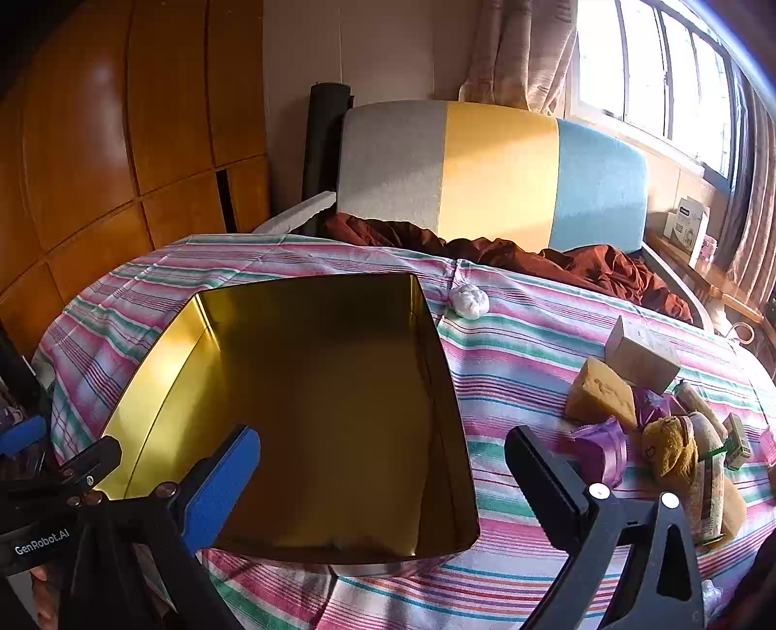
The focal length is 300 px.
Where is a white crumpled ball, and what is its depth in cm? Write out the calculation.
Pixel: (468, 300)
Edge pixels: (453, 311), (484, 291)
Apparent size = sqrt((484 - 453)^2 + (311 - 291)^2) = 37 px
True size: about 4.4 cm
Distance = focal length * true size / apparent size = 300 * 4.4 / 37 = 35.7 cm
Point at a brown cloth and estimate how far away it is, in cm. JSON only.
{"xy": [533, 256], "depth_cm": 45.3}
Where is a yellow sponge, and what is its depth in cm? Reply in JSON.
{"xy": [601, 395], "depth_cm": 20.2}
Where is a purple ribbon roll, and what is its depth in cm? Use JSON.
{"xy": [599, 448], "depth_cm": 16.4}
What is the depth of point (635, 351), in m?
0.243
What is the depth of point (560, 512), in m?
0.062
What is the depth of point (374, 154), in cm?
88.3
